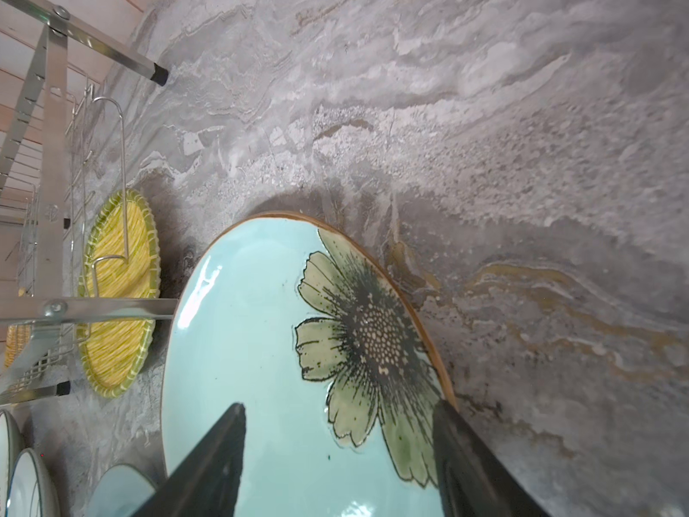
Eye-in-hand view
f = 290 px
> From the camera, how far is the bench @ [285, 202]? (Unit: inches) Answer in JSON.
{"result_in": 7.1}
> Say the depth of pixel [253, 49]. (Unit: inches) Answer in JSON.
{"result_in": 8.3}
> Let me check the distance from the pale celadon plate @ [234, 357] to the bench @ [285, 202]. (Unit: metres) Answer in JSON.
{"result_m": 0.097}
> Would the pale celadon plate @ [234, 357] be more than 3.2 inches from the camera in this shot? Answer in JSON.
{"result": true}
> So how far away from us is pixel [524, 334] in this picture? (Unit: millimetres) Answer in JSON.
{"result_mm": 107}
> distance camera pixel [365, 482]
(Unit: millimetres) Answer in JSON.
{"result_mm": 129}
